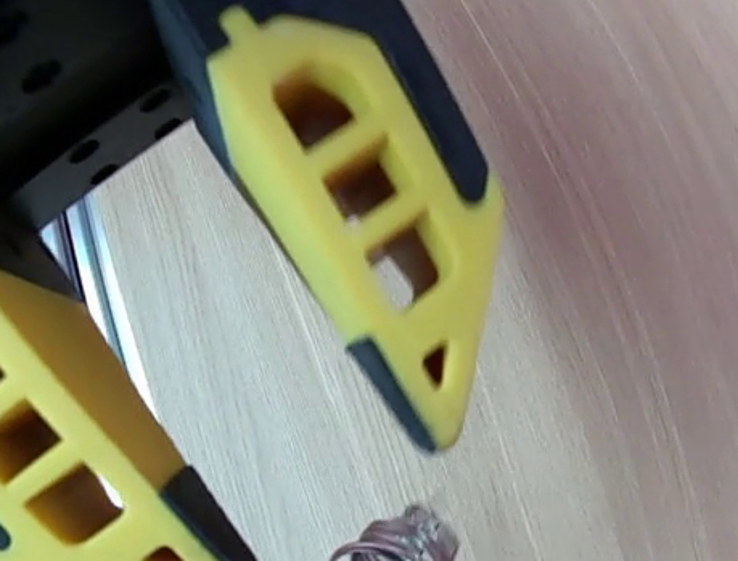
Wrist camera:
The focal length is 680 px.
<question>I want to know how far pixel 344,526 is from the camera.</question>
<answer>0.363 m.</answer>
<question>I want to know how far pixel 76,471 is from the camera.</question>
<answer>0.082 m.</answer>
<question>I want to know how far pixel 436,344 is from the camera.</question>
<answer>0.093 m.</answer>
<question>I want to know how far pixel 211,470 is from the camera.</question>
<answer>0.372 m.</answer>
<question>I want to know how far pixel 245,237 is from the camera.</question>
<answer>0.399 m.</answer>
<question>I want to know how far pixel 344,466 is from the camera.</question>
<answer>0.370 m.</answer>
